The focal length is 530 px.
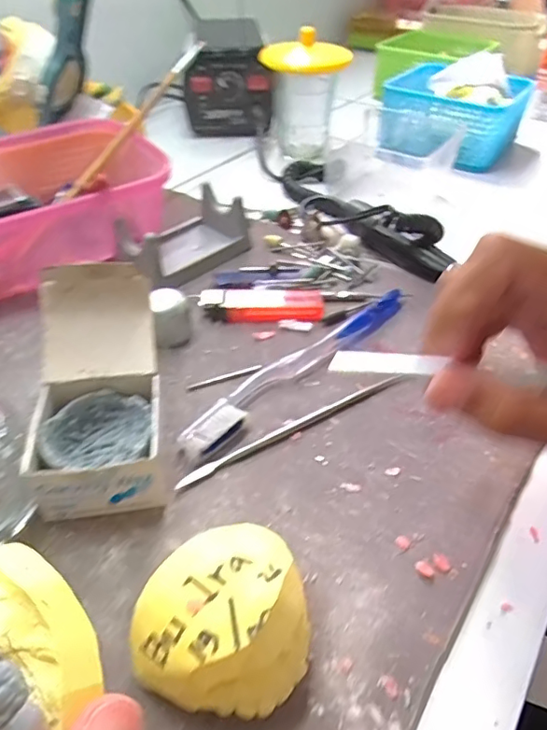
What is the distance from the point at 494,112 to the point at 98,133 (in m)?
0.361

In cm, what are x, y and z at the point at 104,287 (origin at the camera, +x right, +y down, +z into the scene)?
(-8.5, -3.9, 26.6)

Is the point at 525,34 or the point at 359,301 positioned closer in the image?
the point at 359,301

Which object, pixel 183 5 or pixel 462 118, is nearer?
pixel 462 118

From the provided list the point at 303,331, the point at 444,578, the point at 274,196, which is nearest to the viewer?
the point at 444,578

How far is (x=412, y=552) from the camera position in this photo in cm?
23.0

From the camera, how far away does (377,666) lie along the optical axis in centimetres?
19.6

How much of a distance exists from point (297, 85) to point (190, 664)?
517 millimetres

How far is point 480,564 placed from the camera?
22.6 centimetres

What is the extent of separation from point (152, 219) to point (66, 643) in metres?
0.343

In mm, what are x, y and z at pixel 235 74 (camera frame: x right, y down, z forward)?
(-40, -310, 563)

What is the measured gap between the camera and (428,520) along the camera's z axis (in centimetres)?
24.3

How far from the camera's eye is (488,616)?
21.3cm

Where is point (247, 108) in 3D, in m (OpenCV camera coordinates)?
(-0.028, -0.283, 0.583)

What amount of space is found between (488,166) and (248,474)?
45.6 centimetres

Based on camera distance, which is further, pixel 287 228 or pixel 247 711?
pixel 287 228

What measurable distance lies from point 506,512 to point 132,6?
70.4 cm

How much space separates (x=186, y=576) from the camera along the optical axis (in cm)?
18.9

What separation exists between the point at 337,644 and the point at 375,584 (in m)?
0.029

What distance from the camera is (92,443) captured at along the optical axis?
25.8 cm

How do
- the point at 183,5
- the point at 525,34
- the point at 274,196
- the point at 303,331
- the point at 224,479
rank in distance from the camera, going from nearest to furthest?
the point at 224,479
the point at 303,331
the point at 274,196
the point at 183,5
the point at 525,34

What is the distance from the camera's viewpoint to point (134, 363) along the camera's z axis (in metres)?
0.259

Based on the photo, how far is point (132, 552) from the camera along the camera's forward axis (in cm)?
22.8
